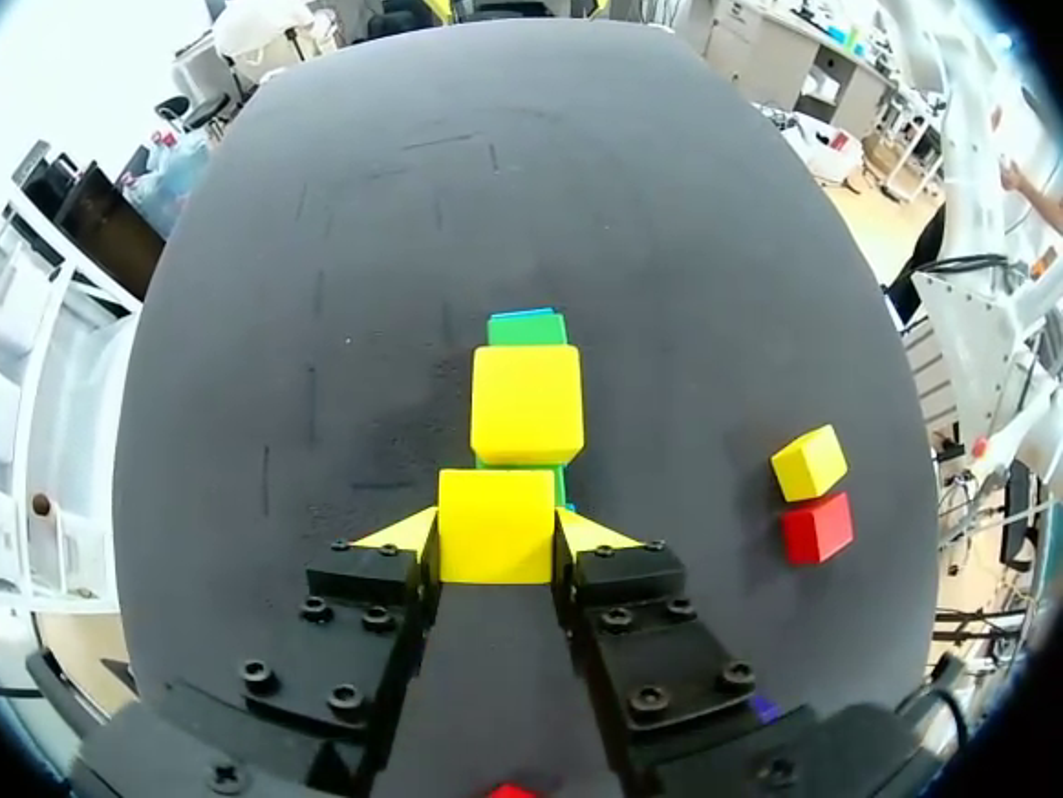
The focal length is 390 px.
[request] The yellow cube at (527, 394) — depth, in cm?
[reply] 10.9
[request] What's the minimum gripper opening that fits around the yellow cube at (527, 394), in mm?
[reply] 31
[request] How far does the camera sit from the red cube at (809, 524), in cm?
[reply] 13.7
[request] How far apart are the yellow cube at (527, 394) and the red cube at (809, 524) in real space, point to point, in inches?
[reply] 6.8
